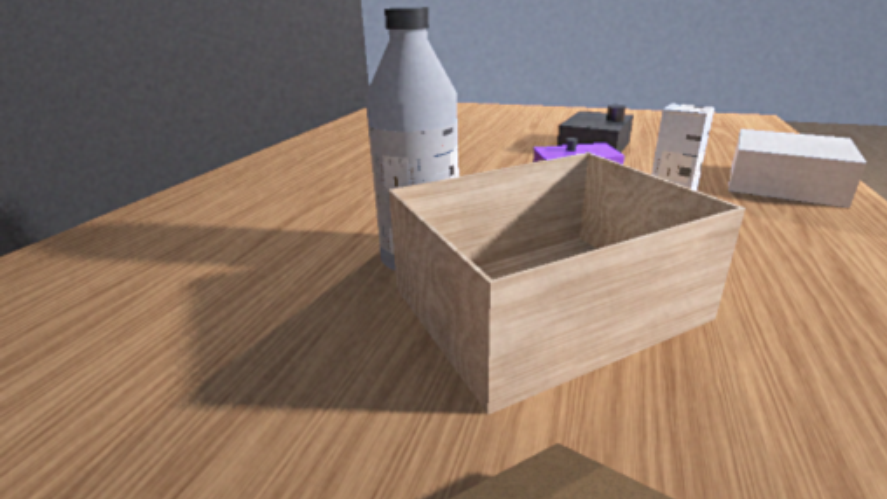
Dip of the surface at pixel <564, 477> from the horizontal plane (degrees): 30
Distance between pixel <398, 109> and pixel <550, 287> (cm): 16.2
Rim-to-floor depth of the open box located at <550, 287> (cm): 7.7
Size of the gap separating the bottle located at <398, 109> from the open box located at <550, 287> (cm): 1.0
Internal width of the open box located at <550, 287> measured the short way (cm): 12.9
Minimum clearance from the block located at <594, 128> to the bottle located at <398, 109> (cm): 29.7
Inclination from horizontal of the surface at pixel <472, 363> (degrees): 90
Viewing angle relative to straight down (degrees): 62
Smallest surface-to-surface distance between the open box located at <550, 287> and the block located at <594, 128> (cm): 24.4
